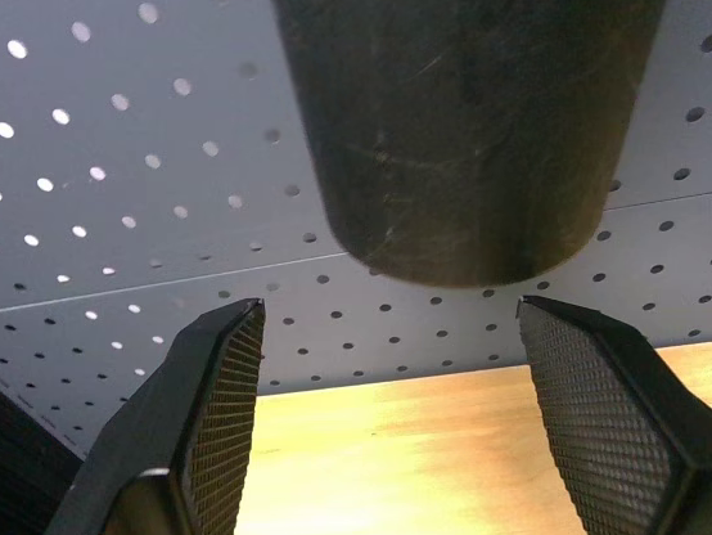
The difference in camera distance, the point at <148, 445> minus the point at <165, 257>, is -163 mm.
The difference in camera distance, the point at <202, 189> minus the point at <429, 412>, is -70 mm.
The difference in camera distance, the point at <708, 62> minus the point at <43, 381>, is -131 mm.
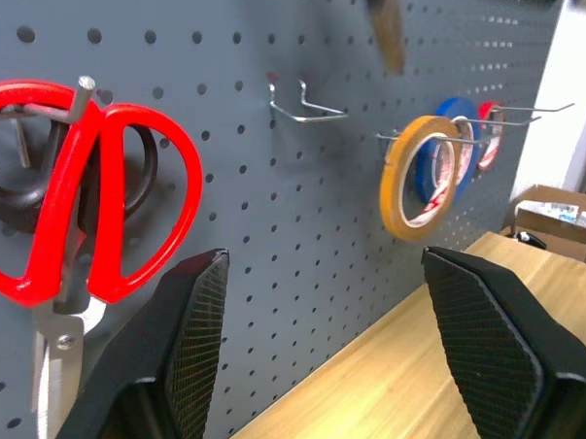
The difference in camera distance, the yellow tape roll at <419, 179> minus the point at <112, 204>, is 205 mm.
